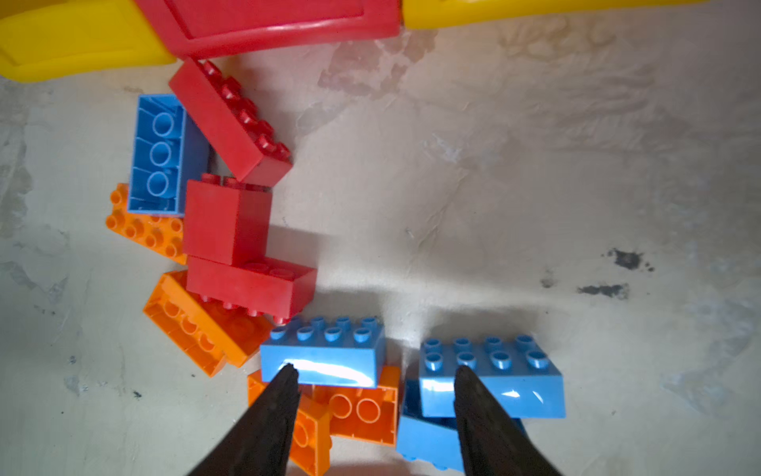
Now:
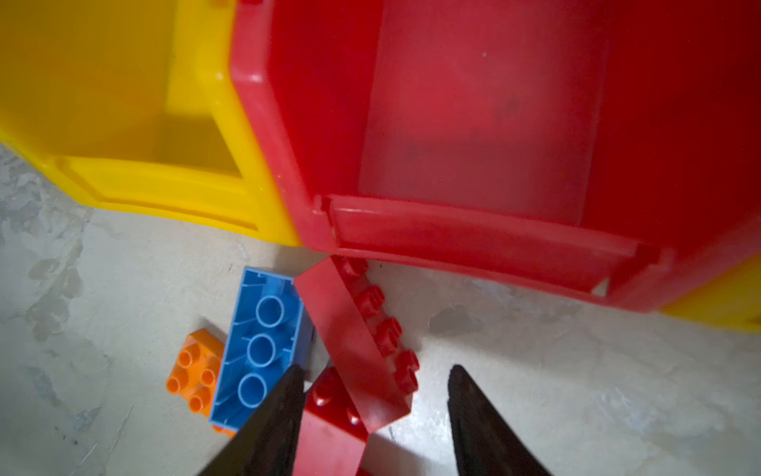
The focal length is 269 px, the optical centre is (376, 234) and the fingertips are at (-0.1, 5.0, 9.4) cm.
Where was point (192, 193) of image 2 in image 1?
[80, 29]
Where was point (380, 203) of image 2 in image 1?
out of view
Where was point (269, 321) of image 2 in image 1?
[163, 131]
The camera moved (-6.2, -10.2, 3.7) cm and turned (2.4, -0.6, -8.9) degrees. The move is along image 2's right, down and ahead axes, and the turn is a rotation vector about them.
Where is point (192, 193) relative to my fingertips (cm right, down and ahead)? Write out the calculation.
Same point in image 1: (80, 29)
Lens distortion: small
With the camera's turn undone = (80, 29) rotated by (-2.4, 0.6, 8.9) degrees = (128, 8)
Disparity in y = 8 - 193 = -185 px
Pixels from centre = 8 - 234 = -226 px
Depth = (focal length × move down - pixels from centre × move ahead) / disparity = (269 × (-10.2) - (-226) × 3.7) / (-185) = (-2743.8 - (-836.2)) / (-185) = -1907.6 / (-185) = 10.3 cm
Right of the camera = (x - centre x) × depth / focal length = (192 - 376) × 10.3 / 269 = -7.0 cm
Down from the camera = (y - centre y) × depth / focal length = (193 - 234) × 10.3 / 269 = -1.6 cm
From the fingertips = (right, down, depth) - fingertips = (-7.0, -1.6, 10.3) - (-0.1, 5.0, 9.4) = (-6.9, -6.6, 0.9) cm
Between the fingers? no
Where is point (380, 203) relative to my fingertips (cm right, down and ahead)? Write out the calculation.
Same point in image 1: out of view, so can't triangulate
Estimated depth ≈ 8.7 cm
Right of the camera = (x - centre x) × depth / focal length = (380 - 376) × 8.7 / 269 = 0.1 cm
Down from the camera = (y - centre y) × depth / focal length = (203 - 234) × 8.7 / 269 = -1.0 cm
From the fingertips = (right, down, depth) - fingertips = (0.1, -1.0, 8.7) - (-0.1, 5.0, 9.4) = (0.2, -6.0, -0.7) cm
Between the fingers? no
